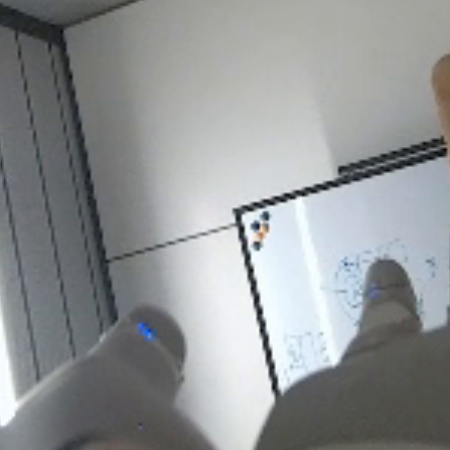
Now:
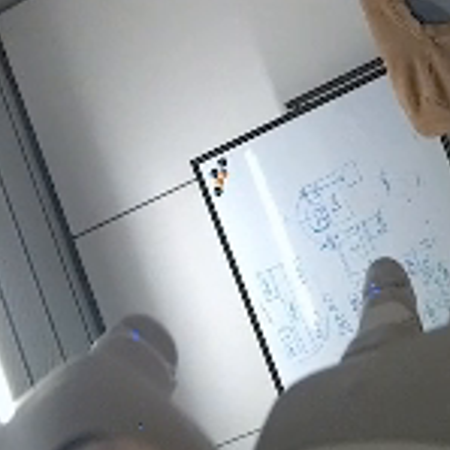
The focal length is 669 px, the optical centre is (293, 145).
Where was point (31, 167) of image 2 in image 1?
[77, 184]
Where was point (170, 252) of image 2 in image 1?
[201, 293]
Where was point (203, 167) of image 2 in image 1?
[246, 218]
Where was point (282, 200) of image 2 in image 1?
[321, 267]
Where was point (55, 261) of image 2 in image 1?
[86, 283]
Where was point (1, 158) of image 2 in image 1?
[48, 172]
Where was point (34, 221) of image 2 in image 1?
[71, 240]
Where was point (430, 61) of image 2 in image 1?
out of view
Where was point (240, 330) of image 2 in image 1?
[259, 388]
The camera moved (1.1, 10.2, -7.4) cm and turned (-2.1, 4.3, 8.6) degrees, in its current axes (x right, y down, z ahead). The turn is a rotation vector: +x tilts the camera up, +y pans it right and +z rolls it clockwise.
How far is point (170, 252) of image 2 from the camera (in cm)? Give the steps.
In image 1: (201, 293)
Lens distortion: small, but non-square pixels can throw off triangulation
Depth by eye ≈ 251.5 cm
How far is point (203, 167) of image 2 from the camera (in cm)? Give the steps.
In image 1: (246, 218)
Lens distortion: small, but non-square pixels can throw off triangulation
Depth by eye ≈ 219.5 cm
